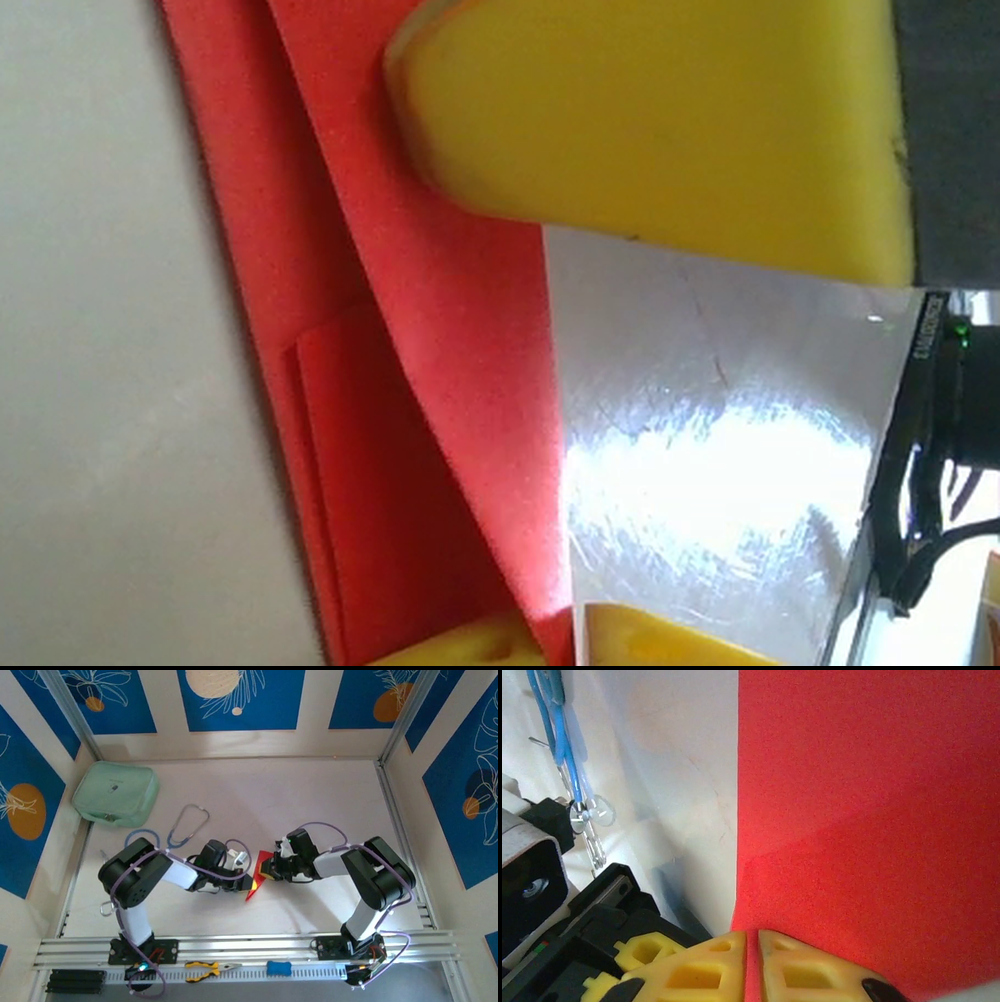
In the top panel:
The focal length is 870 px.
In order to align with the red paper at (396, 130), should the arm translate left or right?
left
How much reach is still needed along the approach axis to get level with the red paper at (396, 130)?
0.009 m
